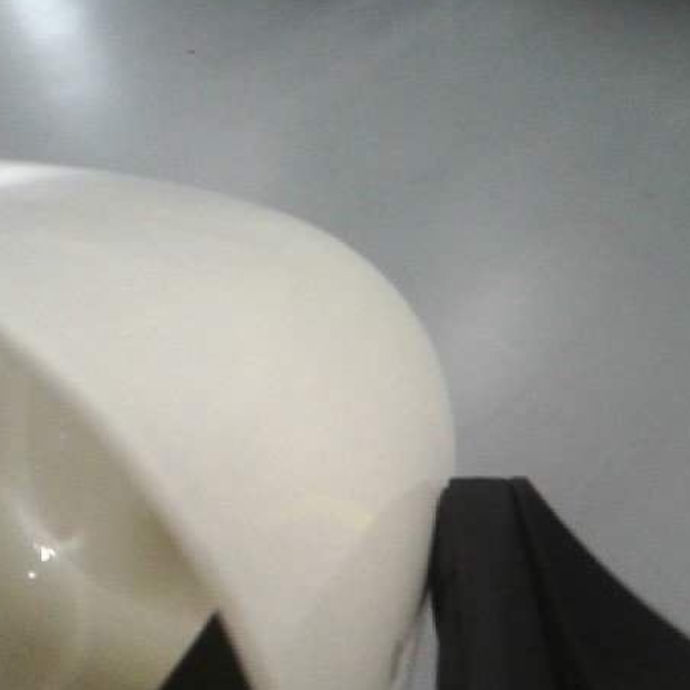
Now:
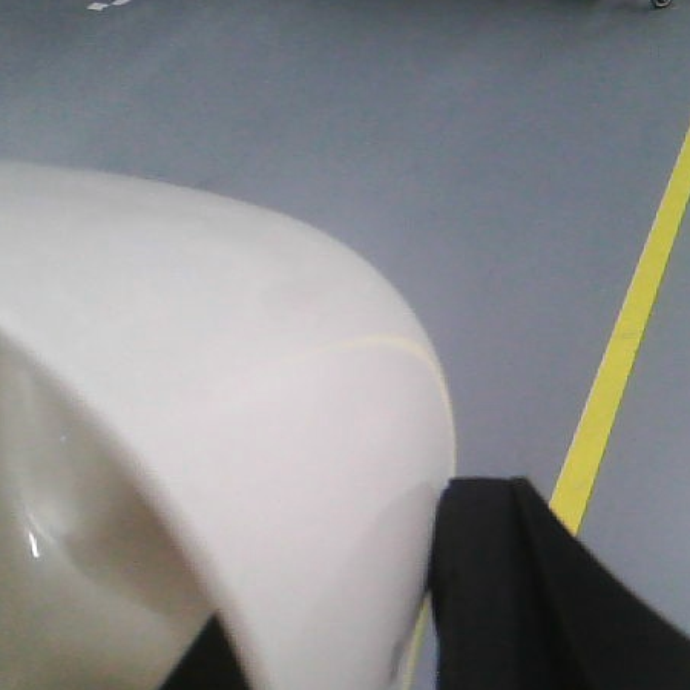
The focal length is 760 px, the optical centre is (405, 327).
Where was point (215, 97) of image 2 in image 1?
[443, 89]
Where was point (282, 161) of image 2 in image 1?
[498, 166]
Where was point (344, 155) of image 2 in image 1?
[563, 170]
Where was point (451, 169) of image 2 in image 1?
[678, 204]
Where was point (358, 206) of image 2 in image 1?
[567, 226]
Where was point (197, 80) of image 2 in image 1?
[428, 69]
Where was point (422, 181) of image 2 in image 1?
[642, 212]
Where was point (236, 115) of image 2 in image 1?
[461, 111]
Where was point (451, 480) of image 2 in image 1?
on the gripper
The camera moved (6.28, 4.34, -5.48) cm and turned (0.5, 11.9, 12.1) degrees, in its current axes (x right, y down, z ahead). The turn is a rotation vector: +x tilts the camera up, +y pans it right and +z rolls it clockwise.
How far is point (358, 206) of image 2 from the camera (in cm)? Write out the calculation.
Match in image 1: (567, 226)
Lens distortion: small
Without the rotation = (567, 226) rotated by (-0.5, -11.9, -12.1) degrees = (384, 220)
Shift in x = 384 - 358 = 26 px
Pixels from centre = 384 - 405 = -21 px
Depth = (focal length · move right - pixels from centre · move ahead) / shift = (760 · 6.28 - (-21) · (-5.48)) / 26 = (4772.8 - 115.08) / 26 = 4657.72 / 26 = 179.1 cm
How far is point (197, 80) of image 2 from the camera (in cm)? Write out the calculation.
Match in image 1: (428, 69)
Lens distortion: small
Without the rotation = (428, 69) rotated by (-0.5, -11.9, -12.1) degrees = (214, 88)
Shift in x = 214 - 197 = 17 px
Pixels from centre = 214 - 405 = -191 px
Depth = (focal length · move right - pixels from centre · move ahead) / shift = (760 · 6.28 - (-191) · (-5.48)) / 17 = (4772.8 - 1046.68) / 17 = 3726.12 / 17 = 219.2 cm
